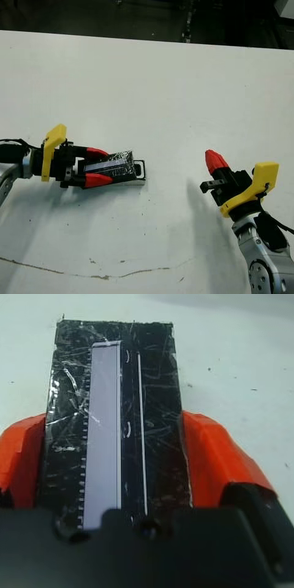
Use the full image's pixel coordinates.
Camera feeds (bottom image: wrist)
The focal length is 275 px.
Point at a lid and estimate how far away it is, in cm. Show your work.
Pixel: (112, 415)
Opposite edges: (45, 425), (182, 425)
Size in pixels = 182 - 45 = 137 px
Real size ~ 5.9 cm
Distance = focal length * real size / size in pixels = 275 * 5.9 / 137 = 11.8 cm
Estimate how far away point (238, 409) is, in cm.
17.0
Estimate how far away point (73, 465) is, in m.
0.110
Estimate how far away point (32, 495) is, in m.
0.102
